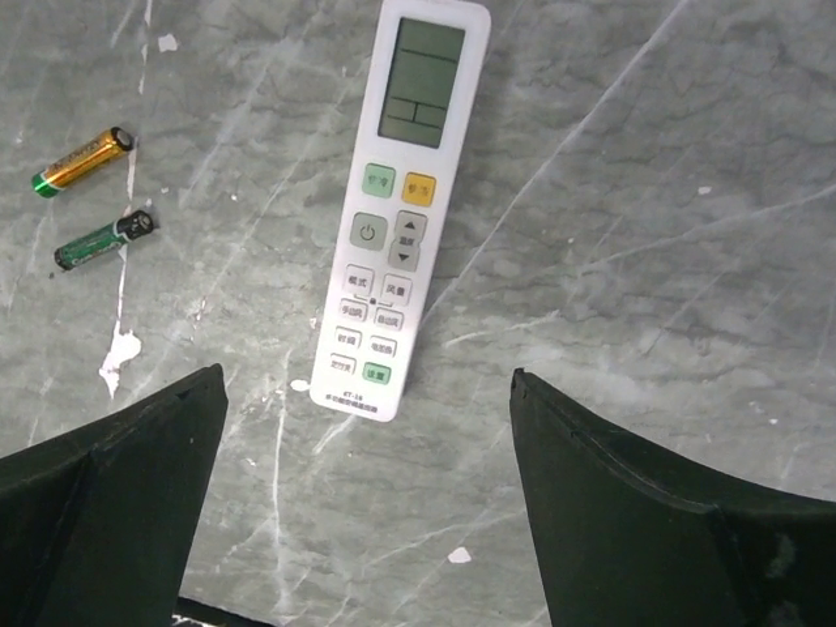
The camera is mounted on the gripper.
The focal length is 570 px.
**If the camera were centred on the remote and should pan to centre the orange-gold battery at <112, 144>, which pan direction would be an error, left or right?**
Right.

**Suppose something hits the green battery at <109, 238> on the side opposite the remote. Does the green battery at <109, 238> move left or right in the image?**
Right.

